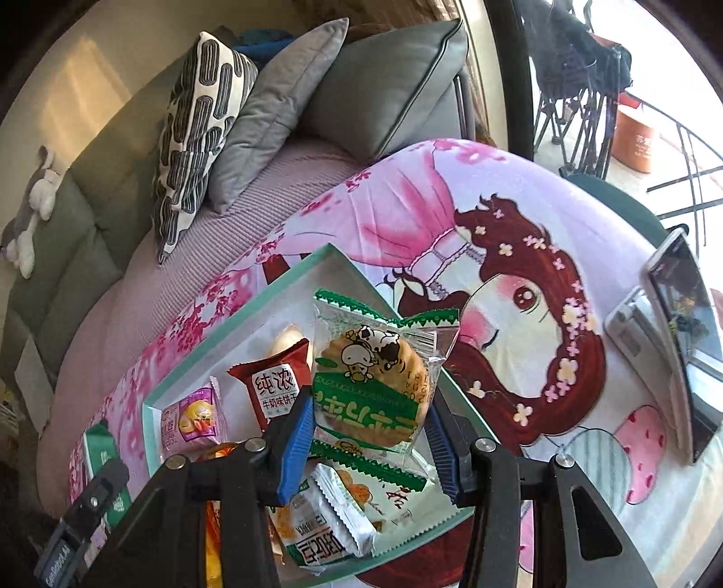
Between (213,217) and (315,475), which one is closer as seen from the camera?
(315,475)

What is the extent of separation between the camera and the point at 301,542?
0.416 feet

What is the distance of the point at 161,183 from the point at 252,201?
18.1 cm

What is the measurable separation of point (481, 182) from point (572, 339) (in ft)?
0.623

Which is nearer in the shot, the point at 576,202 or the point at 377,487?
the point at 377,487

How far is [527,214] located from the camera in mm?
215

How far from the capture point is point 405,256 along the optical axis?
241mm

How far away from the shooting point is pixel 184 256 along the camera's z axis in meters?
0.393

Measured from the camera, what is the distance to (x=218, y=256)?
1.197ft

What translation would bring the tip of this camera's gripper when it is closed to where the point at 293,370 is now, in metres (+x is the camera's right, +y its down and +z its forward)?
(-0.047, -0.005, 0.038)

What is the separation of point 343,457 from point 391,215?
237 mm

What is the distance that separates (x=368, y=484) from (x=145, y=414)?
0.271 metres

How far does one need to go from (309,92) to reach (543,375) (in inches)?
20.04

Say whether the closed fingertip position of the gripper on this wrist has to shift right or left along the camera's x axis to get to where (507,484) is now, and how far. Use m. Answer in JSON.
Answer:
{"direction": "right", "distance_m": 0.035}

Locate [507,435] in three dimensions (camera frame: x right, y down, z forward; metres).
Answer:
(0.088, 0.072, 0.147)

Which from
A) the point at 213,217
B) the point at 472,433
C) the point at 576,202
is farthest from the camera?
the point at 213,217

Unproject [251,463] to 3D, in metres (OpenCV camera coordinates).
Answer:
(-0.032, 0.040, 0.066)

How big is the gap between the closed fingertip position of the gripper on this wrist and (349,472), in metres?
0.060

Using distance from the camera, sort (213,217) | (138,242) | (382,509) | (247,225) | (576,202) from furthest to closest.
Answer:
(138,242), (213,217), (247,225), (576,202), (382,509)

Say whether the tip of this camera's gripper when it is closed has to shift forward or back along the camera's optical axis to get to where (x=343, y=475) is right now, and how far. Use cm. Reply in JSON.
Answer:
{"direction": "forward", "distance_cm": 1.9}

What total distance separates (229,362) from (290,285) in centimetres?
10.0

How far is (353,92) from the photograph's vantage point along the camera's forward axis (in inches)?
12.60

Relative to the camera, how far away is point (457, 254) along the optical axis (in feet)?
0.727

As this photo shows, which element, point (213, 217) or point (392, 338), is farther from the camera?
point (213, 217)

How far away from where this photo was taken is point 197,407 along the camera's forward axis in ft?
0.646

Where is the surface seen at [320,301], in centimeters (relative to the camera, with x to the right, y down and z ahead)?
(-2.0, -0.8, 11.8)

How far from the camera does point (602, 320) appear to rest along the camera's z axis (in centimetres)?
15.3
